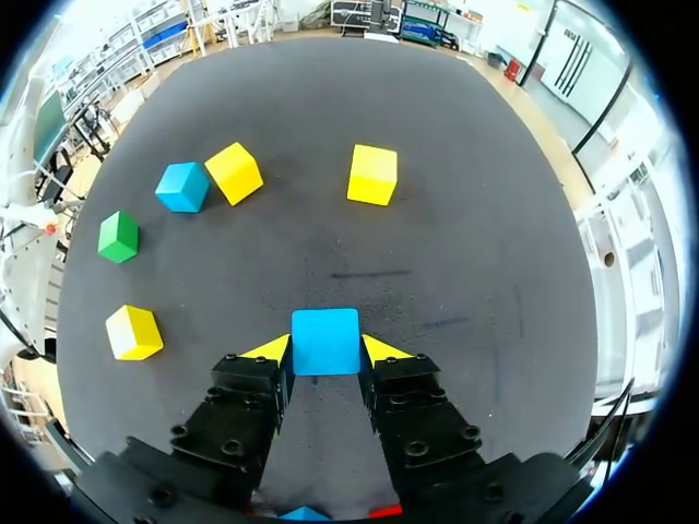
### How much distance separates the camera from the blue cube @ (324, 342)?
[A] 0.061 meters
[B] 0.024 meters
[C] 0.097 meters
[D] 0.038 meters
C

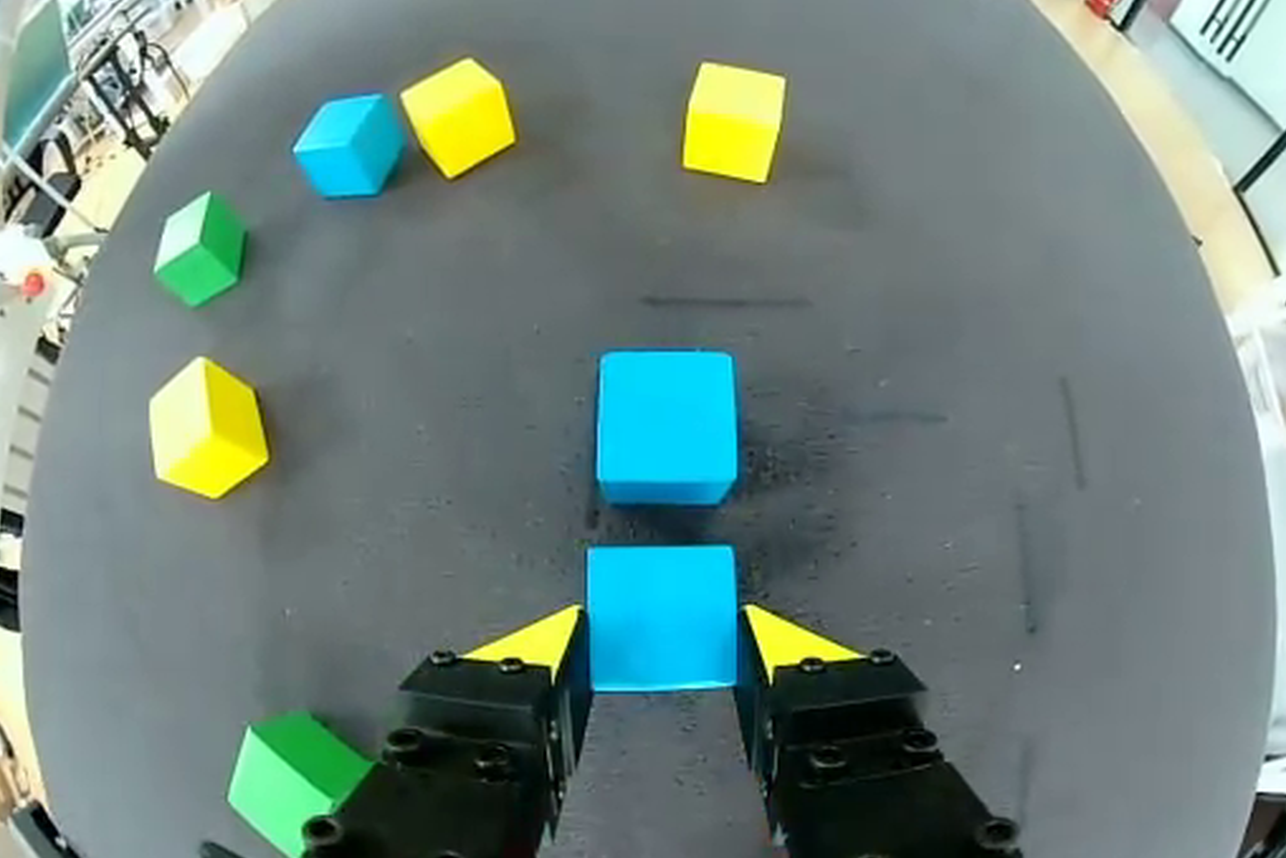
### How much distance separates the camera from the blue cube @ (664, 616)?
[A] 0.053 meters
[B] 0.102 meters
B

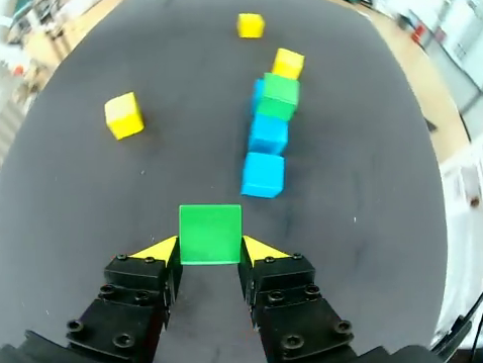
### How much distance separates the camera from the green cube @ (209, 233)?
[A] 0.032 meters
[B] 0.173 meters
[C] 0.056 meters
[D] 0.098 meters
D

